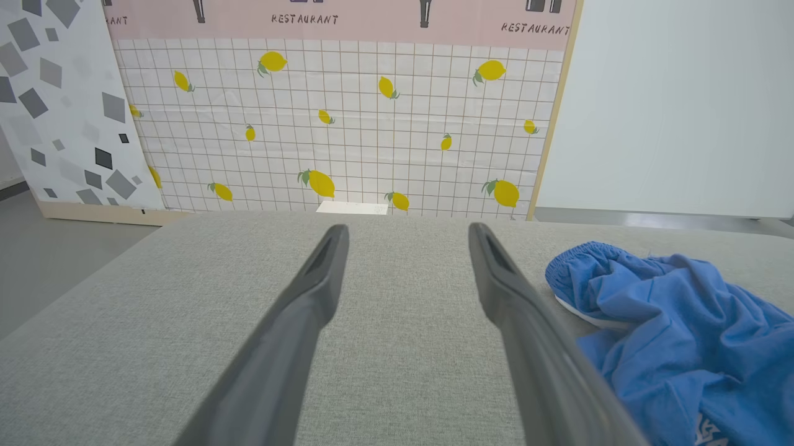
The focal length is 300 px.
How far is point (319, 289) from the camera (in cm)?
7.9
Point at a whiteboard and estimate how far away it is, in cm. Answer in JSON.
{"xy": [673, 140], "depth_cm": 98.4}
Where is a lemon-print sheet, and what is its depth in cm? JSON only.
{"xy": [288, 124], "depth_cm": 88.0}
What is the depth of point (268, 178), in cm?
96.3
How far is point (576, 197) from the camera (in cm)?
109.9
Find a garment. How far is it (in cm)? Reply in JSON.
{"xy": [693, 361], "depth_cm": 17.7}
